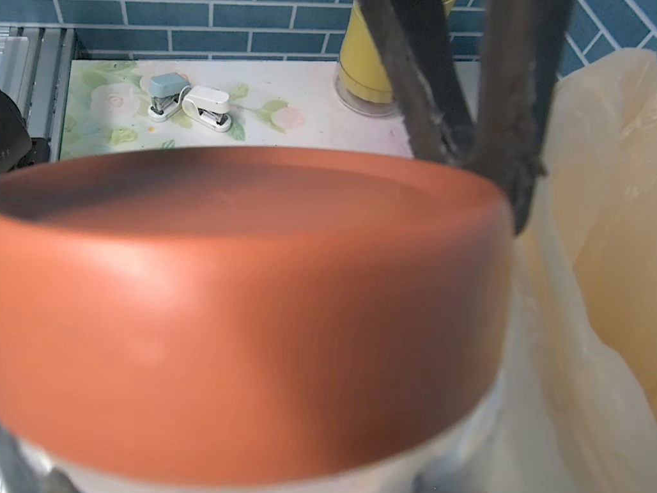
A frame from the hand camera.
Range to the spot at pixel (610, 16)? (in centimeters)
68.7
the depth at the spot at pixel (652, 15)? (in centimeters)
63.4
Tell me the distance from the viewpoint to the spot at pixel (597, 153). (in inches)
8.5
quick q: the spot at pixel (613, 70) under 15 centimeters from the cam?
nope
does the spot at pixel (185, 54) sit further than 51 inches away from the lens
nope
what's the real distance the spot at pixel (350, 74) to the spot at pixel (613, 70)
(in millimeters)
411
